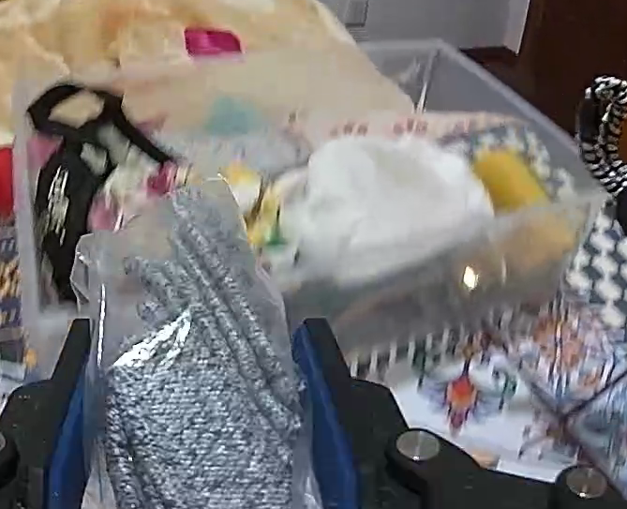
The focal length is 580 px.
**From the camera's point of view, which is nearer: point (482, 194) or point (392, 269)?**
point (392, 269)

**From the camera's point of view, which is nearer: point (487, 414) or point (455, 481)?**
point (455, 481)

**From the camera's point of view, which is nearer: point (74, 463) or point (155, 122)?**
point (74, 463)

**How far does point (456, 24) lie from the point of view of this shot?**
~2164 mm

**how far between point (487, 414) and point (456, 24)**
~2225 mm

